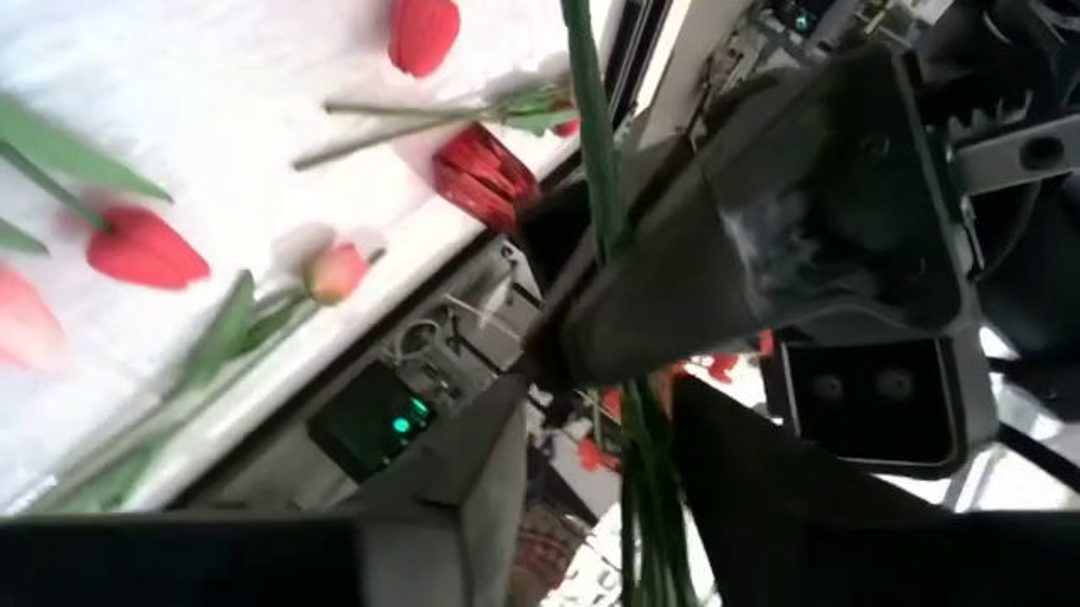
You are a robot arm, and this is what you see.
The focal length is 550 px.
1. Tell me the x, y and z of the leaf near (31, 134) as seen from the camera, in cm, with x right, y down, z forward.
-17.7, -5.9, 18.4
